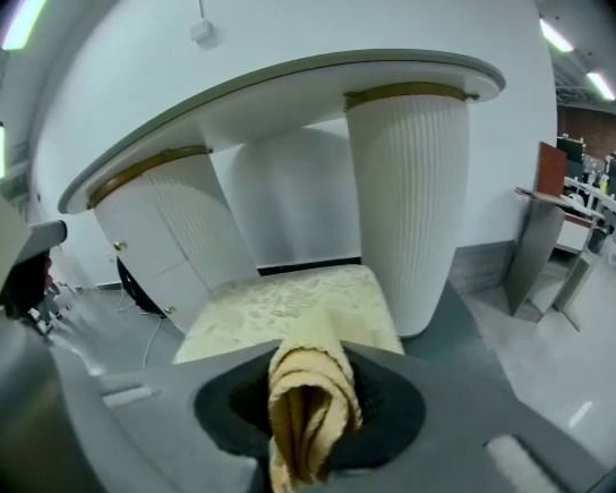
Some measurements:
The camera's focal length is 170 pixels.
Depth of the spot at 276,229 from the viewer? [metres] About 0.843 m.
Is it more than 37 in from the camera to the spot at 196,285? No.
